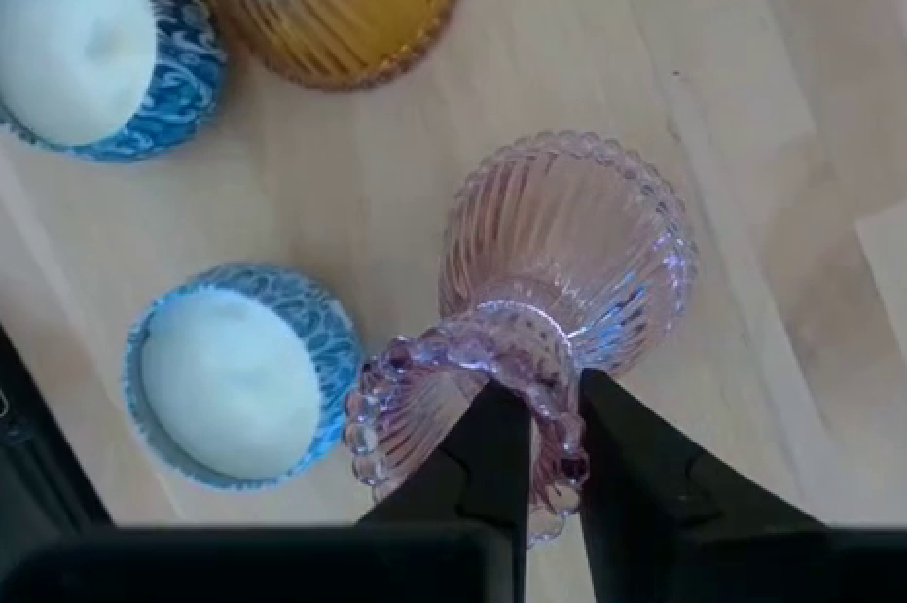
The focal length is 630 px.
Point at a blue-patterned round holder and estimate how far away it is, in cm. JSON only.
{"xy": [271, 284], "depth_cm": 17.0}
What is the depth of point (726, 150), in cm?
30.3
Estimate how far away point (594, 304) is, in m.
0.120
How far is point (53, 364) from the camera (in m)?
0.382
